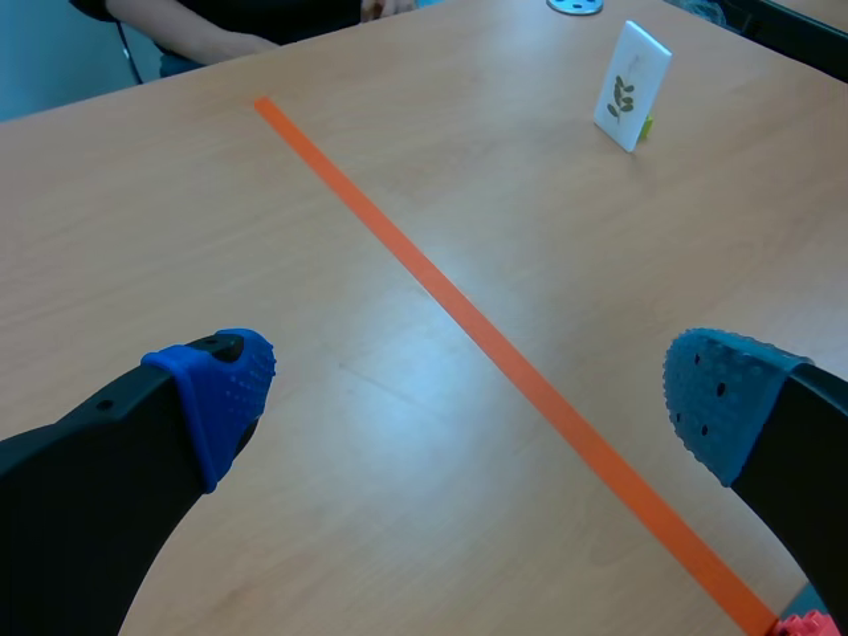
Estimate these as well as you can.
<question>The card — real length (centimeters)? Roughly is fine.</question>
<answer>Physically, the card is about 9 centimetres in length.</answer>
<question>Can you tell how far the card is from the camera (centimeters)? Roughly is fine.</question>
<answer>In this image, the depth of the card is roughly 48 centimetres.</answer>
